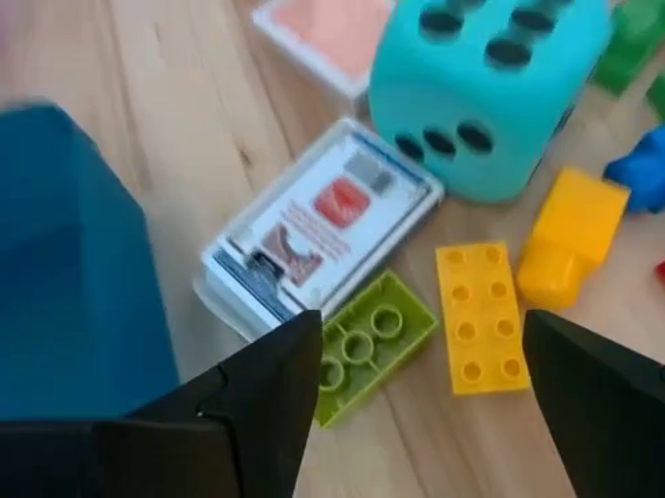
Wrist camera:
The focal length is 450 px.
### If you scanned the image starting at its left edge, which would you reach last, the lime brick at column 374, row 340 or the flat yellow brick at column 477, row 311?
the flat yellow brick

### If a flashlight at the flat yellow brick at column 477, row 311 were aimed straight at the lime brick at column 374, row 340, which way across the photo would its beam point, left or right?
left

